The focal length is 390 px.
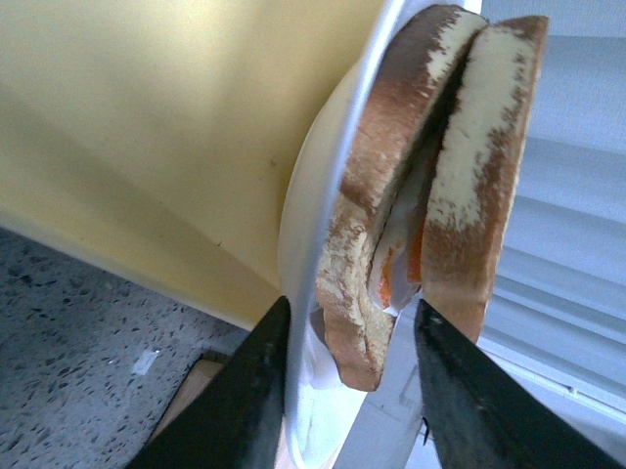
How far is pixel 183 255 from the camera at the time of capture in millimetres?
108

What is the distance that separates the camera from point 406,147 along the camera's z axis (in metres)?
0.100

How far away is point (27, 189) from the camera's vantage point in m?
0.068

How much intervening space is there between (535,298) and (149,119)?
0.755 metres

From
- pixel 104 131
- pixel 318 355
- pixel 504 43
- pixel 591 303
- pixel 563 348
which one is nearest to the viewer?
pixel 104 131

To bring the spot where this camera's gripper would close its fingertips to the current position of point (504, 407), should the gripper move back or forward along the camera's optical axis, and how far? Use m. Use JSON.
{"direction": "back", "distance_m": 0.036}

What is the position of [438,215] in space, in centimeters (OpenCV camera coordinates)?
(3.0, -0.6, 9.4)

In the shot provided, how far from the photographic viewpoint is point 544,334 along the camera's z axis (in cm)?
80.6

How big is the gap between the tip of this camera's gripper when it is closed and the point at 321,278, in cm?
2.9

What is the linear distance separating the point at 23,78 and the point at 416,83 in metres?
0.085

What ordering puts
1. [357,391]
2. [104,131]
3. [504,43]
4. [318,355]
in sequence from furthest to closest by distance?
[357,391] → [318,355] → [504,43] → [104,131]

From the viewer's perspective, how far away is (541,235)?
50.0 centimetres

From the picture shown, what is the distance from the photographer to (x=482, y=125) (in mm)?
92

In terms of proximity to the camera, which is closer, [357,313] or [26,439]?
[26,439]

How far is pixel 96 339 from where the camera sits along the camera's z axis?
0.100m

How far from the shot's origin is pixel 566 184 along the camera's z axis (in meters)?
0.408

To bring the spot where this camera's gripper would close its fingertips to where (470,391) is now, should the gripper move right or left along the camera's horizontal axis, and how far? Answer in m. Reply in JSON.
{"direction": "right", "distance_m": 0.019}

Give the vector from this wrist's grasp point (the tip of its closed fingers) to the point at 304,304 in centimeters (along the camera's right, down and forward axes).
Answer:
(-1.2, -0.4, -1.6)

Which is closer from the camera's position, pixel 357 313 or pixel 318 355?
pixel 357 313

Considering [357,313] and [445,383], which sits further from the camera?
[357,313]

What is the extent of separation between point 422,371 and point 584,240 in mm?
477

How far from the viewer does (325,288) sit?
0.132m

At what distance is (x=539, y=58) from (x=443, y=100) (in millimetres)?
25

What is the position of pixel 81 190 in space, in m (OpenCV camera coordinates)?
(-0.046, -0.010, 0.077)

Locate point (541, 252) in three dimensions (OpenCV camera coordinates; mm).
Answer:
(312, 17, 529)

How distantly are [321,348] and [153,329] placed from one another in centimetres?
7.2
